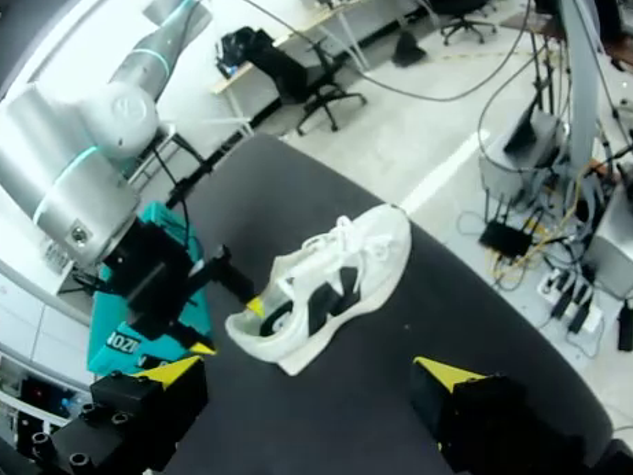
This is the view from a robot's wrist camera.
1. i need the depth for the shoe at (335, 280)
37.1 centimeters
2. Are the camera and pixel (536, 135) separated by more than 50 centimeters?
yes
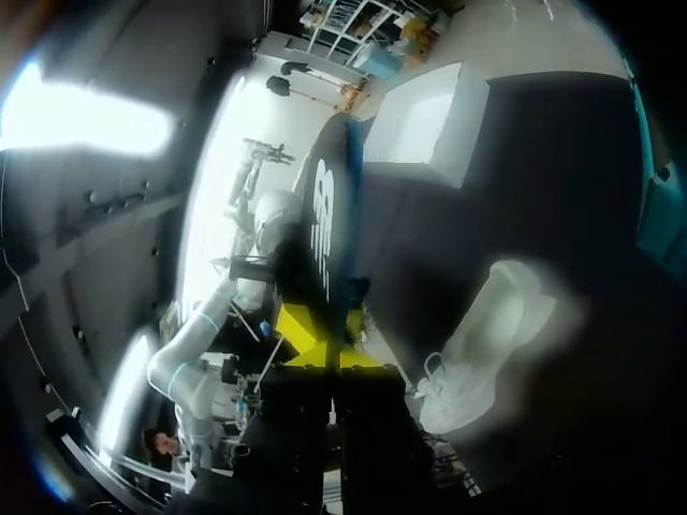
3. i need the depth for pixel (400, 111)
49.6 centimeters
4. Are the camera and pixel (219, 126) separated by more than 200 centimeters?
yes
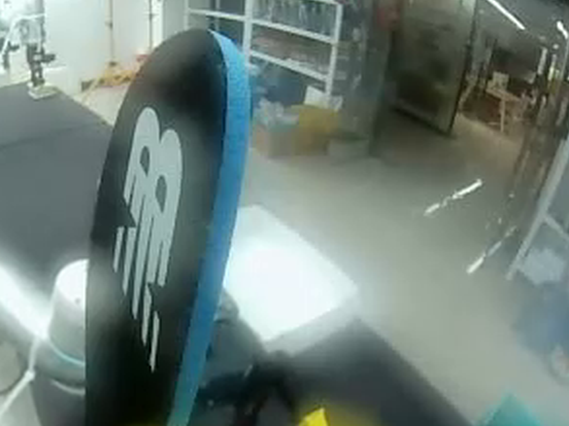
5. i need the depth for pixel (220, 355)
40.3 centimeters
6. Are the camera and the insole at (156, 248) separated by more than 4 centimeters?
yes
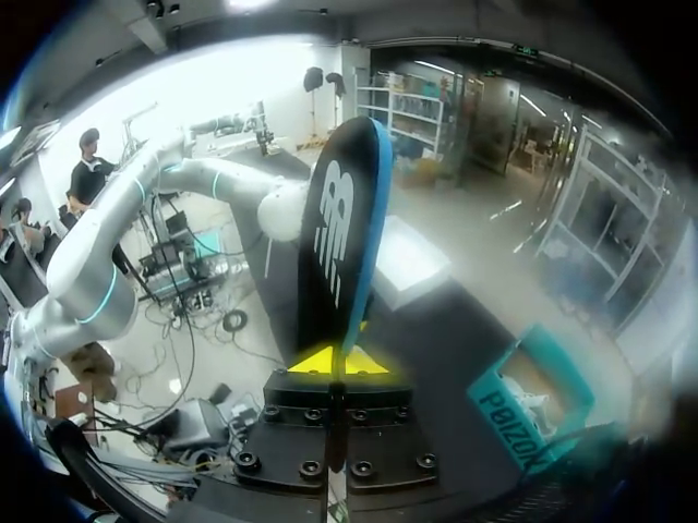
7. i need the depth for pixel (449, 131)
274.1 centimeters
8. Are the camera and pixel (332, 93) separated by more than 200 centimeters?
yes
